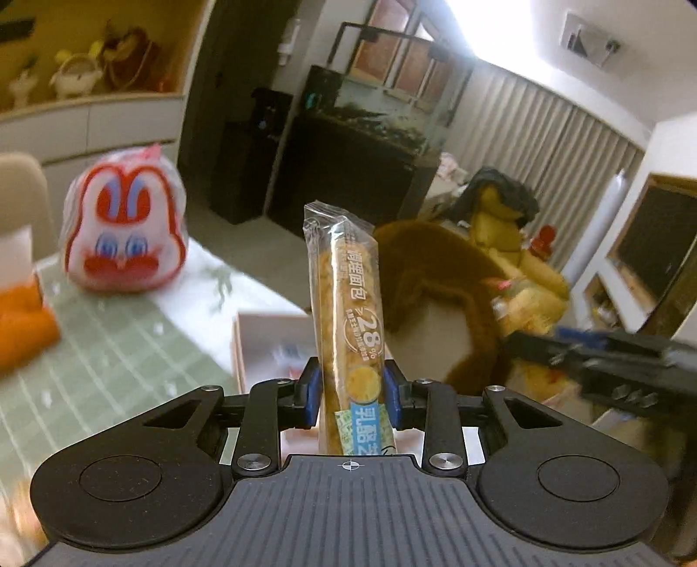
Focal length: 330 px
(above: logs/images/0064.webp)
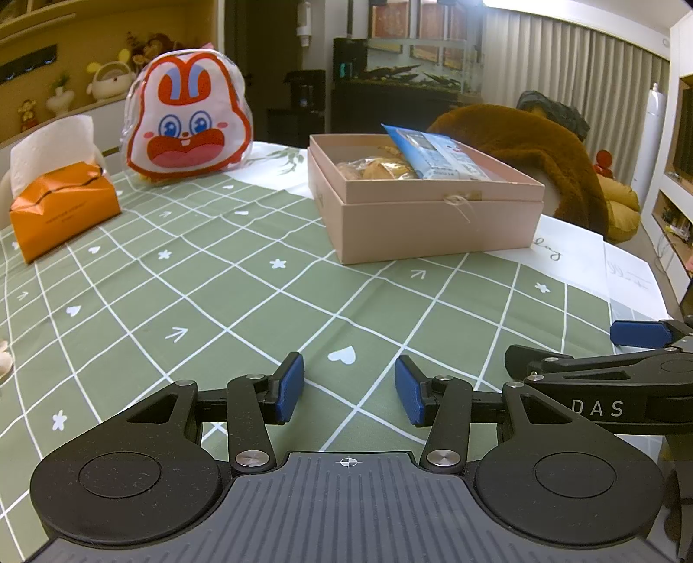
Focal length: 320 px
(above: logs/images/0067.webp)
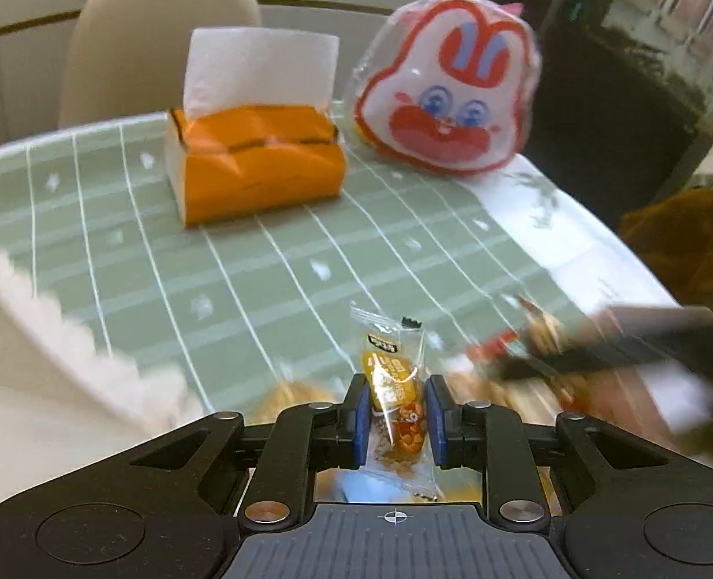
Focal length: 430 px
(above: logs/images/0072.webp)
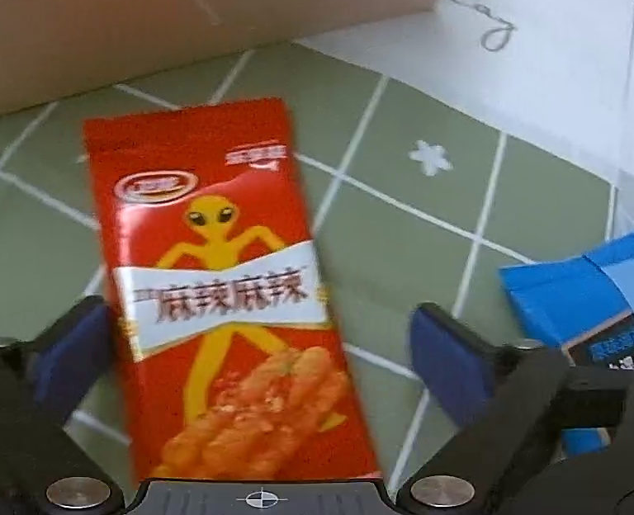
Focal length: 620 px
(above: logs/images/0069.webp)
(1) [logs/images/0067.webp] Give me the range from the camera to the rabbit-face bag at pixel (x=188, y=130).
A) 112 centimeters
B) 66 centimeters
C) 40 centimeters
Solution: C) 40 centimeters
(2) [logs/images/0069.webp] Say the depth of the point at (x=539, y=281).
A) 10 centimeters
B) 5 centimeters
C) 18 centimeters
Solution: C) 18 centimeters
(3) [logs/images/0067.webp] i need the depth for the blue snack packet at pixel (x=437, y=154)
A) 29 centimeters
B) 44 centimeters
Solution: A) 29 centimeters
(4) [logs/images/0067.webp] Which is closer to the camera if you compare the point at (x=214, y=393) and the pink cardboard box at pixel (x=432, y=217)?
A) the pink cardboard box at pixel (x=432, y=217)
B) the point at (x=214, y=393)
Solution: B) the point at (x=214, y=393)
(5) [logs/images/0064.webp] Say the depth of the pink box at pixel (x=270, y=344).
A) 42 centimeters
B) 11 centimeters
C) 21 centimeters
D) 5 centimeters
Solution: A) 42 centimeters
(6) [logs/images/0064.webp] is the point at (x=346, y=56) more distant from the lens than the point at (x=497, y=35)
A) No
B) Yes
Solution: A) No
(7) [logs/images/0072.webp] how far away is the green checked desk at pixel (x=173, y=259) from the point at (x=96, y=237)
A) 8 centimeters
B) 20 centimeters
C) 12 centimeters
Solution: A) 8 centimeters
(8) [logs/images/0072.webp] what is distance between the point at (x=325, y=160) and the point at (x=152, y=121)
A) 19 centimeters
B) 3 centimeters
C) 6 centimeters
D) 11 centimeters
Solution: A) 19 centimeters
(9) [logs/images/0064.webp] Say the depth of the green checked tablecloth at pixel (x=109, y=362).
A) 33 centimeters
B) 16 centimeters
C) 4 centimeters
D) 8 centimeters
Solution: A) 33 centimeters
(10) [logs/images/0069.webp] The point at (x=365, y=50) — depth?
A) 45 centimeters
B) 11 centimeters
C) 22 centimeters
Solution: C) 22 centimeters
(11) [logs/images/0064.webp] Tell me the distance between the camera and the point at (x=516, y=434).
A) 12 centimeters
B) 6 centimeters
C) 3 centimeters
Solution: B) 6 centimeters
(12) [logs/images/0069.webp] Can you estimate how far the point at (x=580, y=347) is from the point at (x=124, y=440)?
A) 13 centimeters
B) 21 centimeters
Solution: A) 13 centimeters
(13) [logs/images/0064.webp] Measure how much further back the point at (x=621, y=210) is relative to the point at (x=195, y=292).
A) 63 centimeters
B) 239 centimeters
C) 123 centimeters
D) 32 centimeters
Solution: B) 239 centimeters
